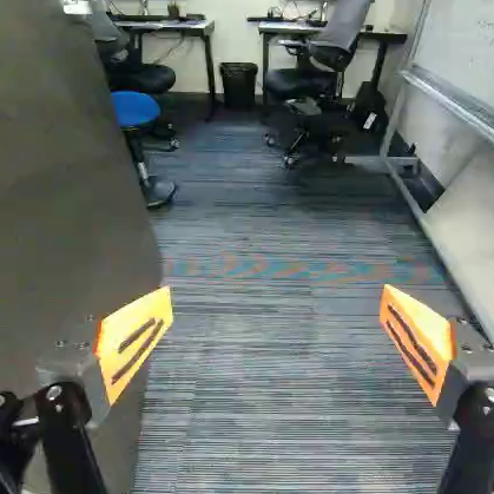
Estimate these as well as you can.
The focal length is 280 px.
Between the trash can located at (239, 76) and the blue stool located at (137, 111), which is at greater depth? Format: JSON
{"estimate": "trash can"}
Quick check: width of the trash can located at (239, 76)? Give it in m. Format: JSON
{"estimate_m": 0.32}
